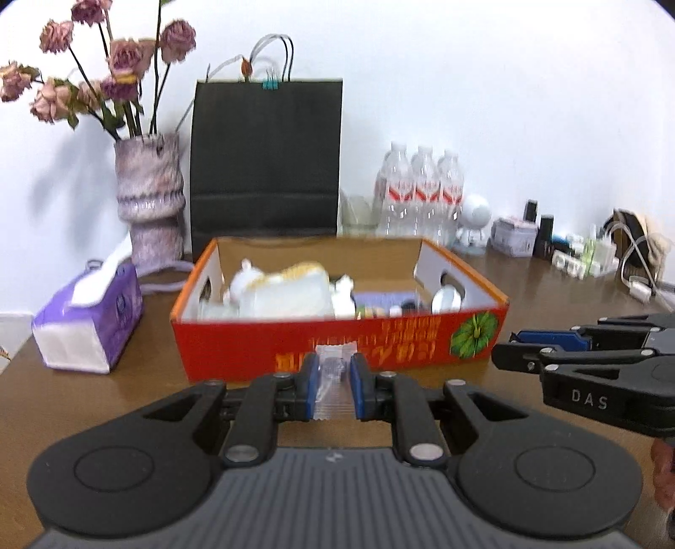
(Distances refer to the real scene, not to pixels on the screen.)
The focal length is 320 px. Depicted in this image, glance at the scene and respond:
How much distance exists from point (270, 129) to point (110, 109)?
311 millimetres

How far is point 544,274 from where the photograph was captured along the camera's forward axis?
58.9 cm

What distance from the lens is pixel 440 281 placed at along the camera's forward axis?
44.0cm

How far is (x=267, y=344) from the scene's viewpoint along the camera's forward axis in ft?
0.847

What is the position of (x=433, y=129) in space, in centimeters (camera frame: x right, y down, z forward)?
(21.6, -34.0, 61.3)

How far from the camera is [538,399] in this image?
0.257 meters

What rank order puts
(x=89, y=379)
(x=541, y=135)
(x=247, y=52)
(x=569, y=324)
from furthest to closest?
1. (x=541, y=135)
2. (x=247, y=52)
3. (x=569, y=324)
4. (x=89, y=379)

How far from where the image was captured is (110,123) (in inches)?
14.53

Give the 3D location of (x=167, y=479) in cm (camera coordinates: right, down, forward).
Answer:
(-3.2, 3.7, 4.5)

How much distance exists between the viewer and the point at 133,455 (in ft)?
0.162

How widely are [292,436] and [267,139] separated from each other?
1.432 ft

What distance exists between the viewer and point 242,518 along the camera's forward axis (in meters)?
0.040

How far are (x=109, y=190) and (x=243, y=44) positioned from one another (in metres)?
0.408

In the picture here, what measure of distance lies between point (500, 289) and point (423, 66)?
49.3cm

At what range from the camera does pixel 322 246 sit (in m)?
0.467

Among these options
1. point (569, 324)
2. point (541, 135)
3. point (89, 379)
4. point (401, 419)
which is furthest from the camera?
point (541, 135)

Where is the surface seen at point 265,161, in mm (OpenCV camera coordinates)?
(-114, -201, 481)

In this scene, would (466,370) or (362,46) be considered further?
(362,46)

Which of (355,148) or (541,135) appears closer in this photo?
(355,148)

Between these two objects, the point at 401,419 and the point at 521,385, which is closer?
the point at 401,419

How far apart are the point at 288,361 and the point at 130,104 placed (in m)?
0.464

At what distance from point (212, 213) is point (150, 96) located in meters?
0.305

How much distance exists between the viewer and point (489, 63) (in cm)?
55.6
